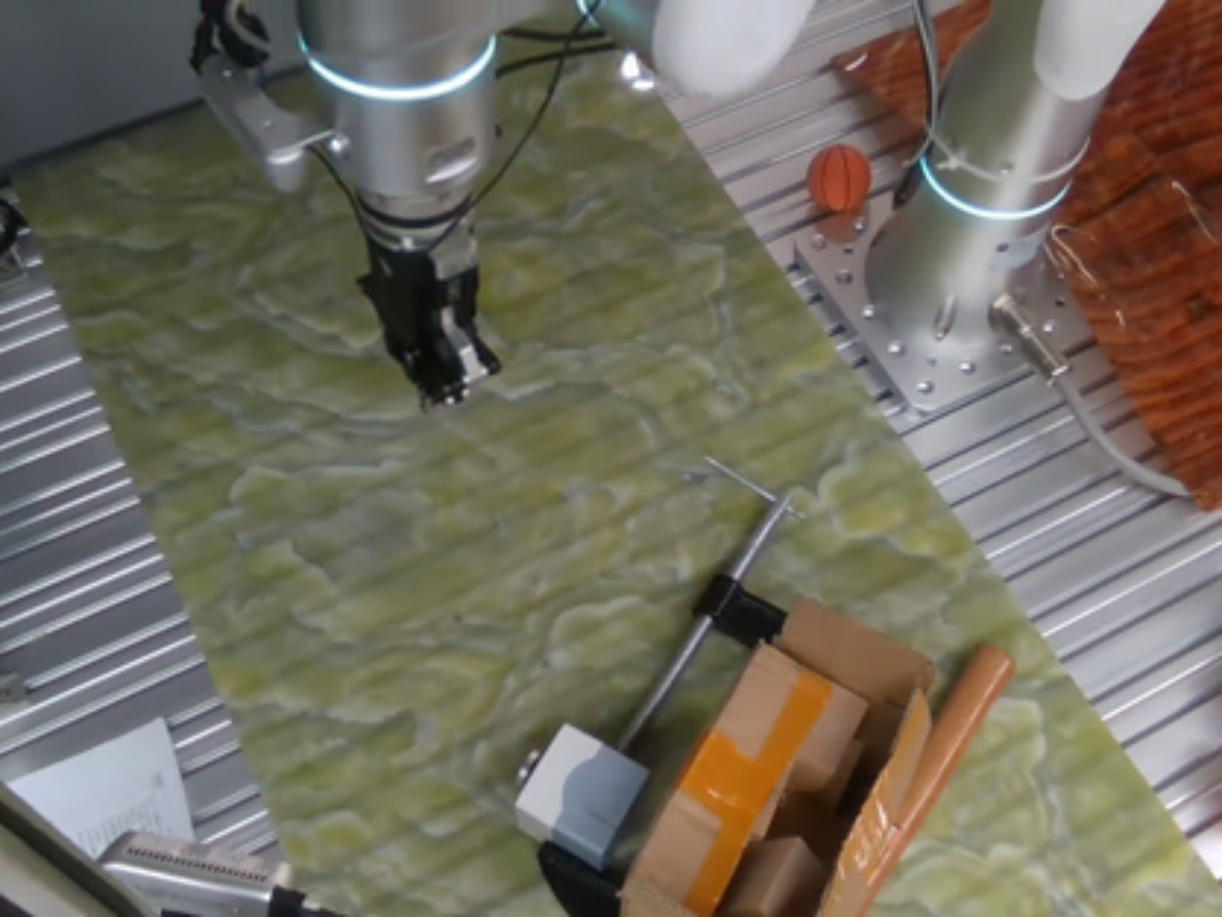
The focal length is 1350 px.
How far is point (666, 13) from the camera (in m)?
0.631
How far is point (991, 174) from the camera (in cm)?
104.1
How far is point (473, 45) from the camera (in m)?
0.688
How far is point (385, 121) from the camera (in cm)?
70.6
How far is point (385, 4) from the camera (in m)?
0.640
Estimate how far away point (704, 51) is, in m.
0.640
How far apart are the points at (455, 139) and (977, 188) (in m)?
0.493
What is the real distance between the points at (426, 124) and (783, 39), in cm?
19.0
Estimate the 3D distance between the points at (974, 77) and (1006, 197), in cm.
10.6
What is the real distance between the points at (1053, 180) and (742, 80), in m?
0.464
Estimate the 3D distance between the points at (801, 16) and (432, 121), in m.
0.197
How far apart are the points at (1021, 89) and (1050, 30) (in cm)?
6.8
